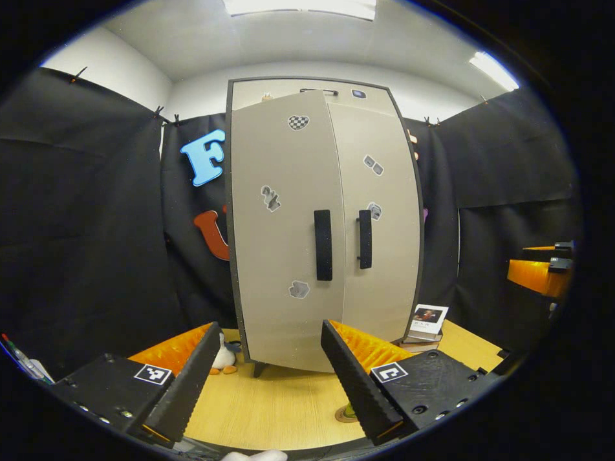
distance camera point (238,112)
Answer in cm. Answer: 43.4
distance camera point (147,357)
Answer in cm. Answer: 6.4
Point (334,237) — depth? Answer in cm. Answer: 40.6
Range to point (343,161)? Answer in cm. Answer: 40.7
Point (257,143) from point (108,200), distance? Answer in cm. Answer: 66.2
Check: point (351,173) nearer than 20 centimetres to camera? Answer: no
